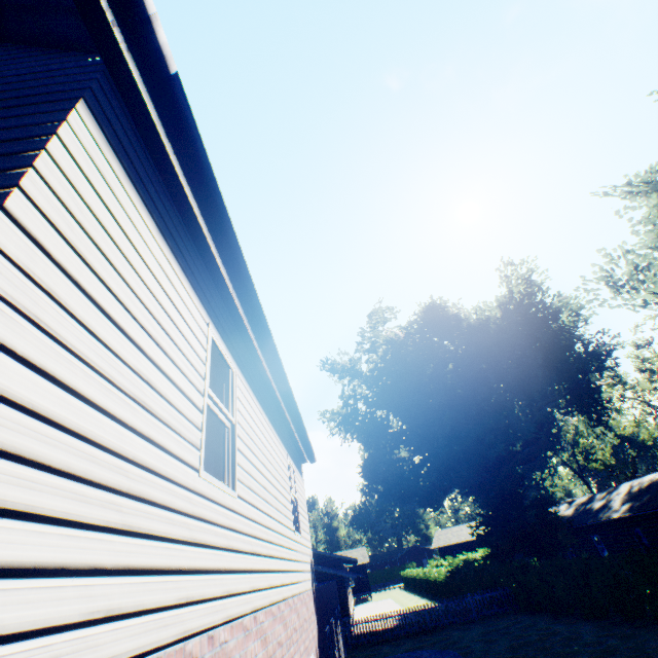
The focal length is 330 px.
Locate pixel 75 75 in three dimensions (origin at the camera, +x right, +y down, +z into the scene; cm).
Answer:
(-174, -174, 225)

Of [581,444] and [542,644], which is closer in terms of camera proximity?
[542,644]

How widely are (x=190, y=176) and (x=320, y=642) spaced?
32.1 ft

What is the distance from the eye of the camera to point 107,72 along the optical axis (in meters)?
2.33

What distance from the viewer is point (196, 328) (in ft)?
10.5

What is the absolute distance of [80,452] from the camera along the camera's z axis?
1.46 metres

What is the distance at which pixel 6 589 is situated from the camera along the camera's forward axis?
1056 mm

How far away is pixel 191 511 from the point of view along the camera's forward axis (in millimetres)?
2416

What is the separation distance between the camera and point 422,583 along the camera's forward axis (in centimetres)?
4241

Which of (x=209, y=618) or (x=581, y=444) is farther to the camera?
(x=581, y=444)

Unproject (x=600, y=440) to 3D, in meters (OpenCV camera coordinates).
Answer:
(27.04, 11.09, 32.72)

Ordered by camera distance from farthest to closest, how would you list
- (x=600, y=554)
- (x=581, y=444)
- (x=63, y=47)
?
(x=581, y=444), (x=600, y=554), (x=63, y=47)

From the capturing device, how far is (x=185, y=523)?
7.52 ft

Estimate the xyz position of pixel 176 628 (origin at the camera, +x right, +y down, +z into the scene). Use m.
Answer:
(-0.91, 1.78, 1.96)

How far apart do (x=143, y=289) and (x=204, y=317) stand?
1199 mm

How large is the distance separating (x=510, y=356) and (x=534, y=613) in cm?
1813

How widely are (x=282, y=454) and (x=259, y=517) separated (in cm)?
268

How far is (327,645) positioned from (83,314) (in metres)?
10.9

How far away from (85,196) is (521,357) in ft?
107

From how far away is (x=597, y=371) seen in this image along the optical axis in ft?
84.8

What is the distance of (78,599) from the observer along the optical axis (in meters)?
1.32

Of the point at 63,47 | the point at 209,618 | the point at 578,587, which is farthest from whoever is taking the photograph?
the point at 578,587

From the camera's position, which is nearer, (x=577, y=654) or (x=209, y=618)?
(x=209, y=618)
